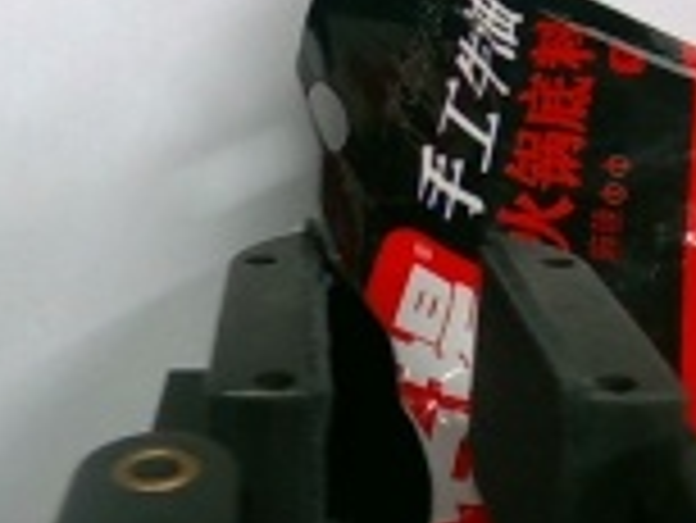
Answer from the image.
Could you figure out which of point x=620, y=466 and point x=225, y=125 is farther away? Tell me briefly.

Point x=225, y=125 is the more distant one.

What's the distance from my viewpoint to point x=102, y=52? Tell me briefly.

About 137mm from the camera.

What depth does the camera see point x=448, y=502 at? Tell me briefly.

I'd say 92mm.

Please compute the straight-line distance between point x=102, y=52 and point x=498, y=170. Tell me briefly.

roughly 56mm

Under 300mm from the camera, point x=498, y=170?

Yep

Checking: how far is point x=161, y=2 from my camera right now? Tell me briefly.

It's 145mm away.

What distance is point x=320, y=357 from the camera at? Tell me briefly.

80mm or so.

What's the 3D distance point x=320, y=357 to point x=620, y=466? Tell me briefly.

Straight line: 25mm.

